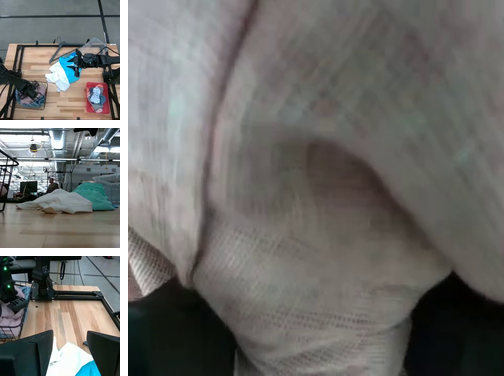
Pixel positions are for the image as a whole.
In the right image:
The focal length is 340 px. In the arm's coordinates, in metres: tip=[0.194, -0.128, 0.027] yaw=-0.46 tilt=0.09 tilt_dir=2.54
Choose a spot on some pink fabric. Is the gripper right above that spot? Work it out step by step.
Pink fabric: pixel (305, 188)
Going straight down, the gripper lands at: (318, 250)
Error right in the image ≈ -0.003 m
Error up in the image ≈ 0.035 m
Image right, in the arm's axes = (cos(yaw), sin(yaw)) = (cos(-0.46), sin(-0.46)) = (0.896, -0.444)
Image up, in the arm's axes = (-sin(yaw), cos(yaw)) = (0.444, 0.896)
Move = error right * image right + error up * image up = -0.003 * (0.896, -0.444) + 0.035 * (0.444, 0.896) = (0.013, 0.033) m
Goal = tip + move = (0.194, -0.128) + (0.013, 0.033) = (0.207, -0.095) m
Distance to move = sqrt(0.013^2 + 0.033^2) = 0.035 m
Lined up (within 0.02 m)? 0.035 >= 0.02, so no
